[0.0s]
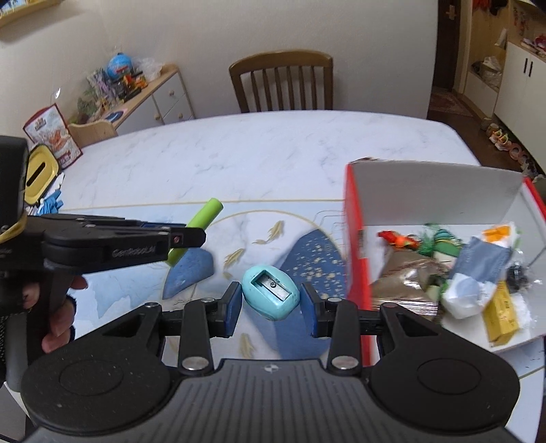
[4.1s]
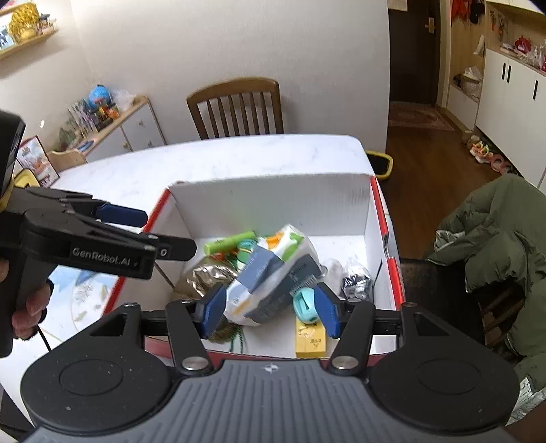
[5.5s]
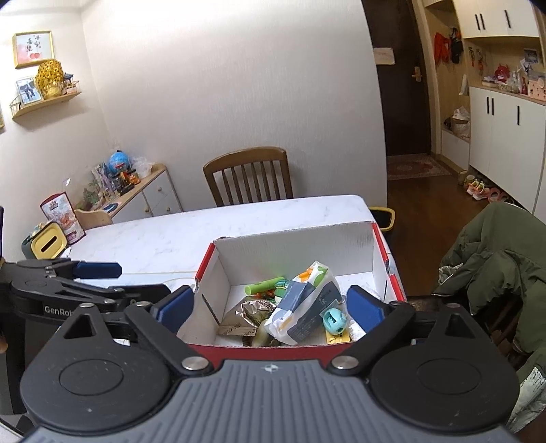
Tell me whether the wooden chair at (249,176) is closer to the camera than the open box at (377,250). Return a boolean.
false
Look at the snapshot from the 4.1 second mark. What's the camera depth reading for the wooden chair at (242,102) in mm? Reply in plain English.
The photo places the wooden chair at (242,102) at a depth of 1125 mm.
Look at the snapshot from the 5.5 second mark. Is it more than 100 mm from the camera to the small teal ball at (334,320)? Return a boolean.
true
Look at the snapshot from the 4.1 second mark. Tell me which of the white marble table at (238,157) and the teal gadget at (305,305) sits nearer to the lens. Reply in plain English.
Between the white marble table at (238,157) and the teal gadget at (305,305), the one that comes first in depth is the teal gadget.
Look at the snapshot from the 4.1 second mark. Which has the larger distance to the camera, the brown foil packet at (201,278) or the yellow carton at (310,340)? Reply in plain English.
Comparing the yellow carton at (310,340) and the brown foil packet at (201,278), the more distant object is the brown foil packet.
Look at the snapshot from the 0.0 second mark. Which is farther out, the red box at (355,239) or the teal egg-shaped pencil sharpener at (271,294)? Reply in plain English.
Depth comparison of the red box at (355,239) and the teal egg-shaped pencil sharpener at (271,294): the farther is the red box.
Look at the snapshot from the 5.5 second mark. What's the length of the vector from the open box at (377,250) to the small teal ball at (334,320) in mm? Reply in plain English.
In the real scene, the open box at (377,250) and the small teal ball at (334,320) are separated by 123 mm, point to point.
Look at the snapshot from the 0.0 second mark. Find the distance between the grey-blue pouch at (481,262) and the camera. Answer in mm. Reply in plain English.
The grey-blue pouch at (481,262) is at a depth of 195 mm.
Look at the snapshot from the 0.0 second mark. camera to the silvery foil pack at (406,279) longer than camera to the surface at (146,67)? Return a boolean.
false
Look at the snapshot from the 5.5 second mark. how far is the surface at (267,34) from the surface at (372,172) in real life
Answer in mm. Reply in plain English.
The distance separating the surface at (372,172) and the surface at (267,34) is roughly 950 mm.
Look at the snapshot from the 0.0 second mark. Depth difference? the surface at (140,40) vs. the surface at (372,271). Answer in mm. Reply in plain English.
Measured from the camera, the surface at (140,40) sits behind the surface at (372,271) by 610 mm.
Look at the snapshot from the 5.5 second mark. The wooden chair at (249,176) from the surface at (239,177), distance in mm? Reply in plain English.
From the wooden chair at (249,176) to the surface at (239,177) it is 56 mm.
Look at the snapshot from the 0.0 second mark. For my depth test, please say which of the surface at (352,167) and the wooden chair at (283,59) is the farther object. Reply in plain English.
Checking the surface at (352,167) against the wooden chair at (283,59), the farther from the camera turns out to be the wooden chair at (283,59).
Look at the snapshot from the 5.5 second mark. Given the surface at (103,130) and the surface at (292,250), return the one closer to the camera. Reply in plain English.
Comparing how far the surface at (103,130) and the surface at (292,250) are from the camera, the nearer is the surface at (292,250).
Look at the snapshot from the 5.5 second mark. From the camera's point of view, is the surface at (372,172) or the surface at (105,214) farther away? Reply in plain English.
When the surface at (105,214) and the surface at (372,172) are compared by camera distance, the farther is the surface at (372,172).
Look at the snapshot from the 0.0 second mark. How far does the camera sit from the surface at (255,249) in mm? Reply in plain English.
The distance from the camera to the surface at (255,249) is 345 mm.
